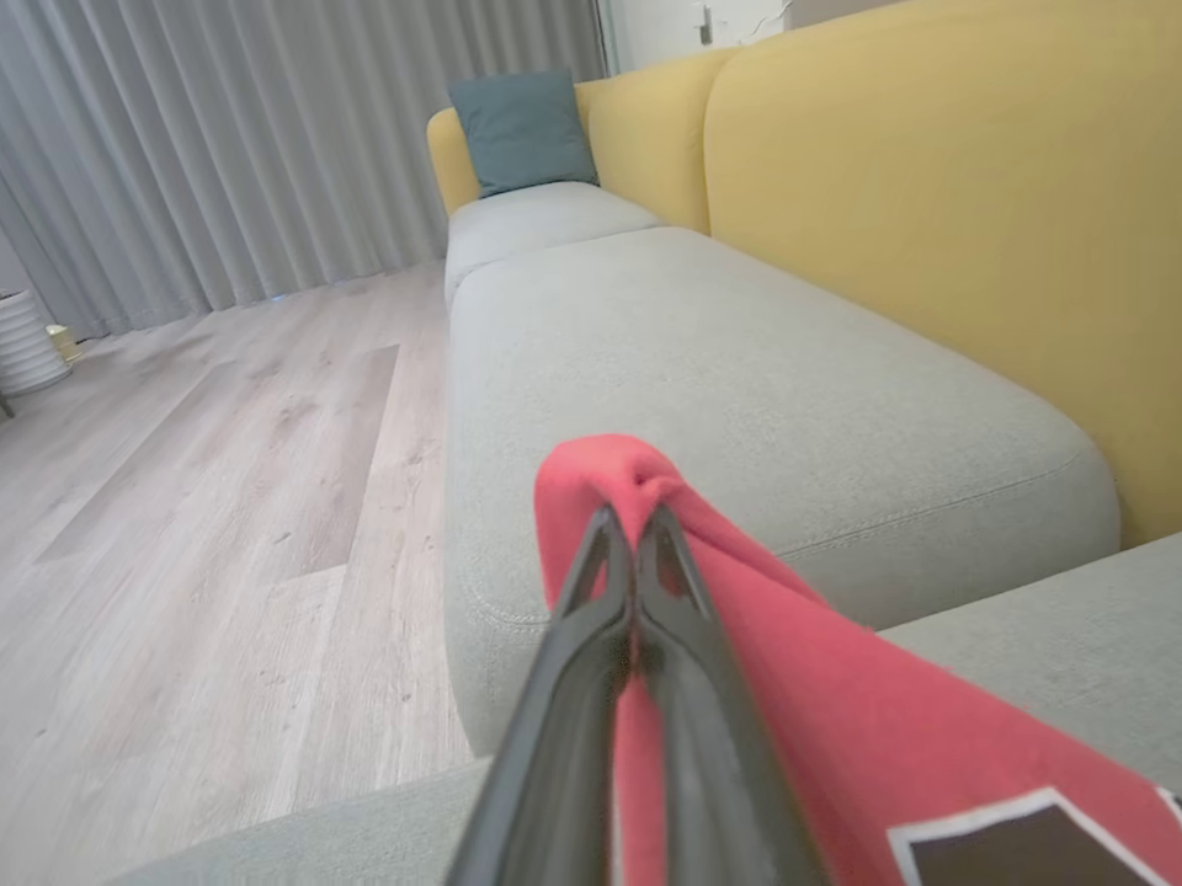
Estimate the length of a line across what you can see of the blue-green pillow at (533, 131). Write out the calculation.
Real span ≈ 42.8 cm
Endpoints: (469, 148), (579, 120)
Span in pixels = √((579 - 469)² + (148 - 120)²) = 114 px
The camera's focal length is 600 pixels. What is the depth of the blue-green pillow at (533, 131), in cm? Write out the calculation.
Distance from the camera = focal length · real span / span in pixels = 600 · 42.8 / 114 = 225.3 cm
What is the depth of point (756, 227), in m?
1.114
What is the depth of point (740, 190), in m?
1.142
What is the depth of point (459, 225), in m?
1.859
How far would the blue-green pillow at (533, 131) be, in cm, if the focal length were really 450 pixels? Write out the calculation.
Distance from the camera = focal length · real span / span in pixels = 450 · 42.8 / 114 = 168.9 cm
